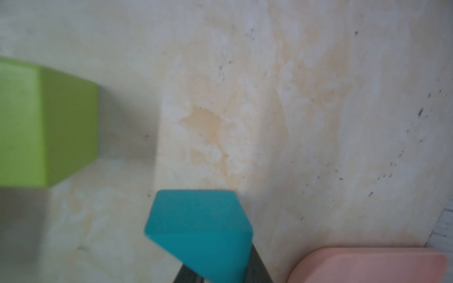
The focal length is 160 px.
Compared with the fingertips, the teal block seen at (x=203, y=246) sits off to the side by 0.8 cm left.
